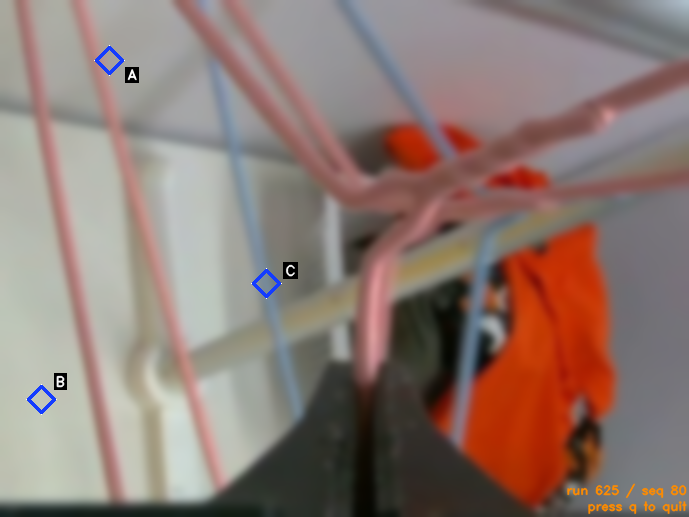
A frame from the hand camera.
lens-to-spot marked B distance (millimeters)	517
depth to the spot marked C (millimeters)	676
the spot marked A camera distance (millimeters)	539
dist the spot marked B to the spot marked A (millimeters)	249
